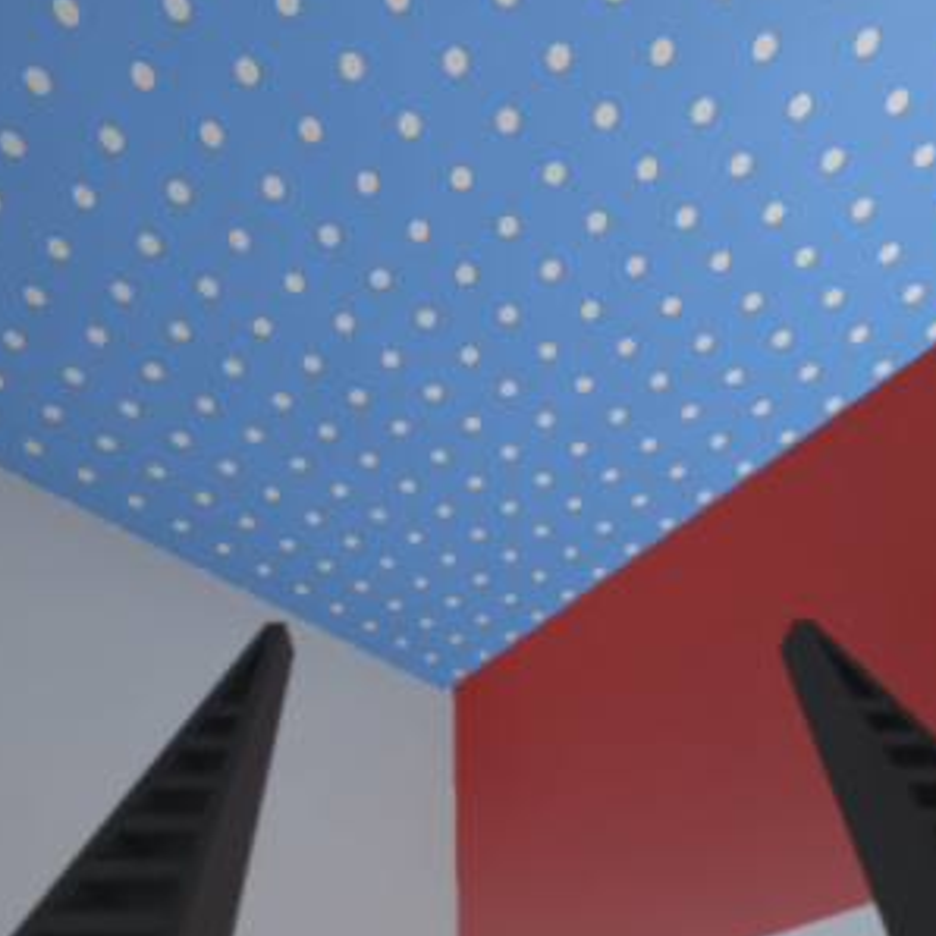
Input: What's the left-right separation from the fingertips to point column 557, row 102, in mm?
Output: Right: 31 millimetres
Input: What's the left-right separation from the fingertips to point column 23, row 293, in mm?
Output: Left: 261 millimetres
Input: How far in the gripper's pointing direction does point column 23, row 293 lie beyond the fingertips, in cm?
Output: 29.7 centimetres
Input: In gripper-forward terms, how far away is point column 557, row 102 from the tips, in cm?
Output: 30.9 centimetres
